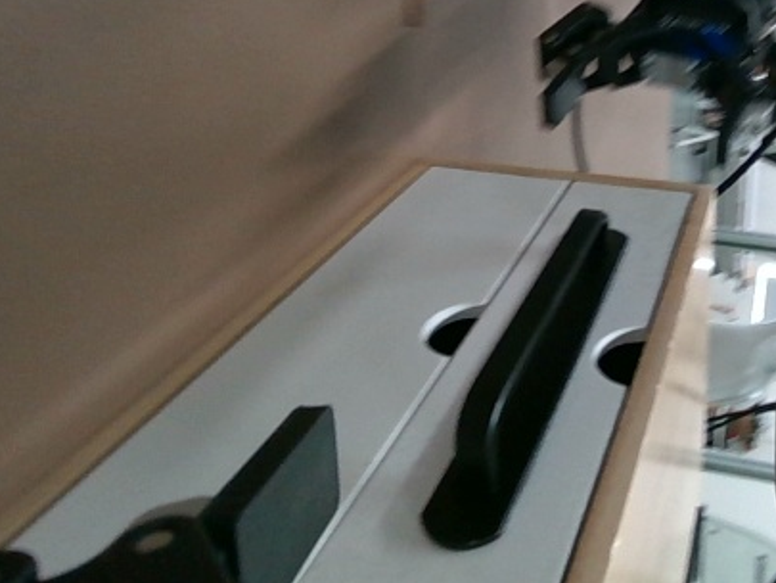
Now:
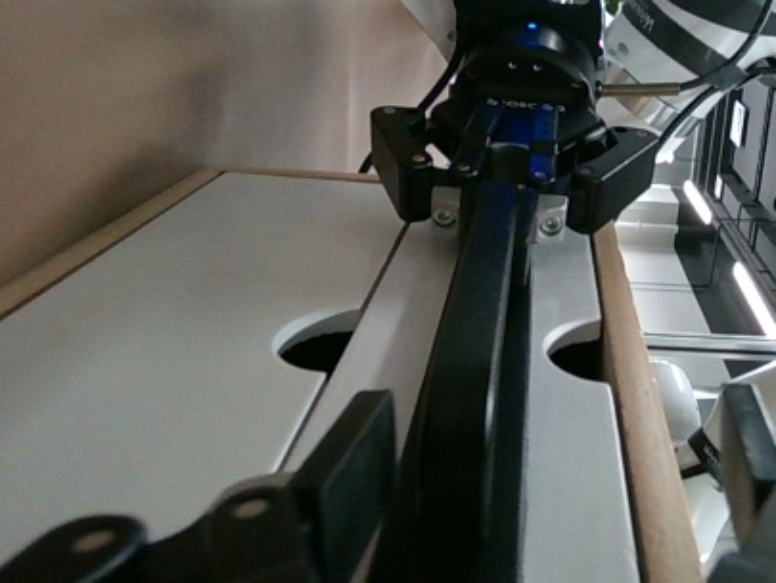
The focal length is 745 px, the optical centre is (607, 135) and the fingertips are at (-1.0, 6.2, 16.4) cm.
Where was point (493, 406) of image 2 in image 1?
[500, 412]
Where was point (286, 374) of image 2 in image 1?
[423, 358]
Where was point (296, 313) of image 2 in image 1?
[444, 305]
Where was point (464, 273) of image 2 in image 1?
[541, 283]
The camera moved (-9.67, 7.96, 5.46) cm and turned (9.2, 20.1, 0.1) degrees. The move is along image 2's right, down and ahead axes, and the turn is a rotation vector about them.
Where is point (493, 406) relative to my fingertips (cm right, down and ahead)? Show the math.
Same point in image 1: (500, 412)
Lens distortion: small
Corrected for the turn = (500, 412) rotated by (-9.2, -20.1, -0.1) degrees = (183, 608)
Shift in x = 183 - 493 = -310 px
Pixels from centre = 183 - 607 = -424 px
Depth = (focal length · move right - pixels from centre · move ahead) / shift = (745 · (-9.67) - (-424) · 5.46) / (-310) = (-7204.15 - (-2315.04)) / (-310) = -4889.11 / (-310) = 15.8 cm
Right of the camera = (x - centre x) · depth / focal length = (493 - 607) · 15.8 / 745 = -2.4 cm
Down from the camera = (y - centre y) · depth / focal length = (406 - 135) · 15.8 / 745 = 5.7 cm
Offset = (right, down, depth) - fingertips = (-2.4, 5.7, 15.8) - (-1.0, 6.2, 16.4) = (-1.4, -0.5, -0.6) cm
Would closing now pinch that exact spot? yes
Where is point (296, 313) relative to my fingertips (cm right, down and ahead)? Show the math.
Same point in image 1: (444, 305)
Lens distortion: small
Corrected for the turn = (444, 305) rotated by (-9.2, -20.1, -0.1) degrees = (113, 479)
Shift in x = 113 - 296 = -183 px
Pixels from centre = 113 - 607 = -494 px
Depth = (focal length · move right - pixels from centre · move ahead) / shift = (745 · (-9.67) - (-494) · 5.46) / (-183) = (-7204.15 - (-2697.24)) / (-183) = -4506.91 / (-183) = 24.6 cm
Right of the camera = (x - centre x) · depth / focal length = (296 - 607) · 24.6 / 745 = -10.3 cm
Down from the camera = (y - centre y) · depth / focal length = (313 - 135) · 24.6 / 745 = 5.9 cm
Offset = (right, down, depth) - fingertips = (-10.3, 5.9, 24.6) - (-1.0, 6.2, 16.4) = (-9.3, -0.3, 8.2) cm
Would closing now pinch that exact spot? no
